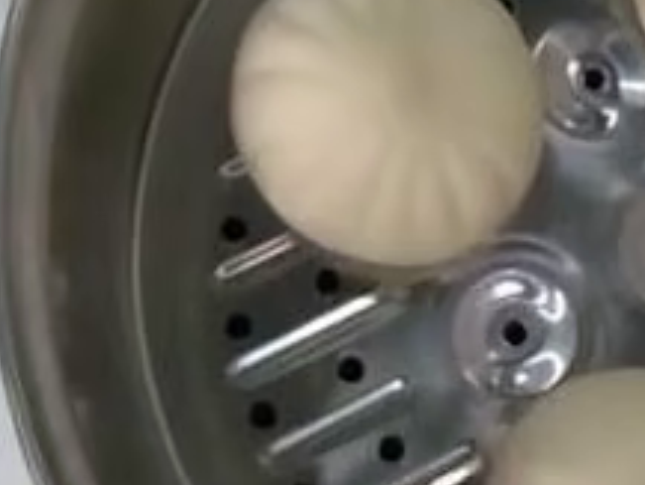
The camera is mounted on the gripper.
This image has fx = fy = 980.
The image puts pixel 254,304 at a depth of ten inches.
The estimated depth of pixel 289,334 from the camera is ten inches.
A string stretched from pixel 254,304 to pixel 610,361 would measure four inches.
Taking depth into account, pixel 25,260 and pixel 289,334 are three inches apart.
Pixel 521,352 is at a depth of ten inches.
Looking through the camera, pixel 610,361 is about ten inches away.
